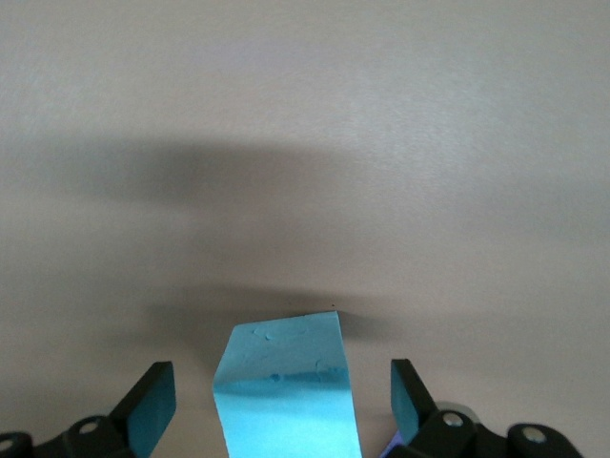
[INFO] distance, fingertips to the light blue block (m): 0.012
